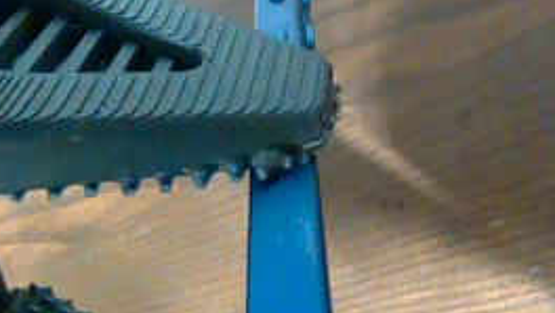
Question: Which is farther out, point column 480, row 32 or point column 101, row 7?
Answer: point column 480, row 32

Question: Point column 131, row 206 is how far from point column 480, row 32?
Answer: approximately 6.6 in

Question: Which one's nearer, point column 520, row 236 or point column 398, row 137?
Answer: point column 520, row 236

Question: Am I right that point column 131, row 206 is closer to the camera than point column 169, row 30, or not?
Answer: no

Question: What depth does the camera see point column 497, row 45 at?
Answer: approximately 8.2 in

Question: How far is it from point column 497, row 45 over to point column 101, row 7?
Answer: approximately 6.0 in

